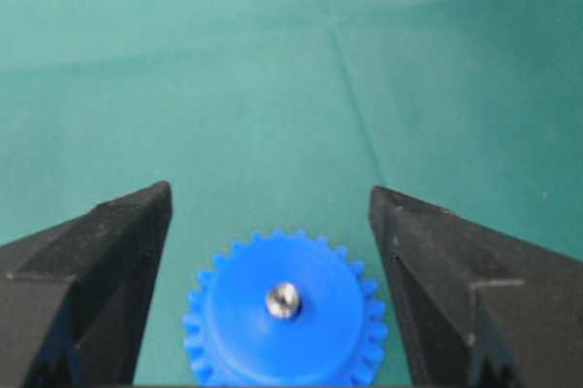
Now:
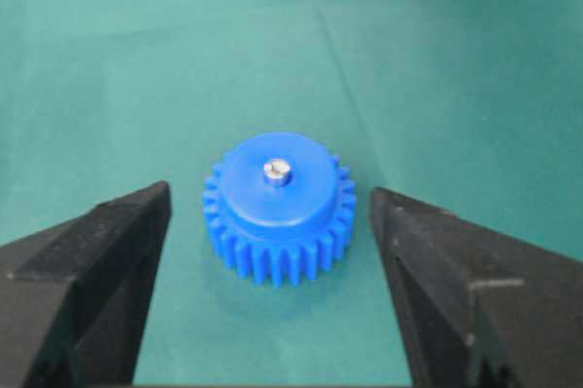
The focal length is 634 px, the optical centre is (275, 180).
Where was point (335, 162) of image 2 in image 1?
[357, 272]
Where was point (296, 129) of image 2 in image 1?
[306, 203]
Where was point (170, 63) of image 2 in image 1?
[149, 107]
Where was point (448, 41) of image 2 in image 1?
[494, 84]
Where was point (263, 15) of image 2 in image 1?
[266, 42]
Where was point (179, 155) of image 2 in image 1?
hidden
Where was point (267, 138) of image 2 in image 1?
[270, 244]
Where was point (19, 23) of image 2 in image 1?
out of view
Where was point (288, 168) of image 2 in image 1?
[296, 298]
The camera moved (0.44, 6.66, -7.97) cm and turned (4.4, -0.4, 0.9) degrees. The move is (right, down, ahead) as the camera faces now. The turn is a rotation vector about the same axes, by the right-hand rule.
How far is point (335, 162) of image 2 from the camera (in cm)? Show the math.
In image 1: (357, 272)
Lens distortion: small
Corrected for the turn = (357, 272) rotated by (-4.4, 0.4, -0.9) degrees = (365, 321)
Parallax in y = 321 - 162 = 159 px
Pixels from centre = 321 - 180 = 141 px
Depth = (focal length * move down - pixels from centre * move ahead) / parallax = (634 * 6.66 - 141 * (-7.97)) / 159 = (4222.44 - (-1123.77)) / 159 = 5346.21 / 159 = 33.6 cm
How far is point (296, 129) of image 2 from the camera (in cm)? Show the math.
In image 1: (306, 203)
Lens distortion: small
Corrected for the turn = (306, 203) rotated by (-4.4, 0.4, -0.9) degrees = (311, 251)
Parallax in y = 251 - 129 = 122 px
Pixels from centre = 251 - 180 = 71 px
Depth = (focal length * move down - pixels from centre * move ahead) / parallax = (634 * 6.66 - 71 * (-7.97)) / 122 = (4222.44 - (-565.87)) / 122 = 4788.31 / 122 = 39.2 cm
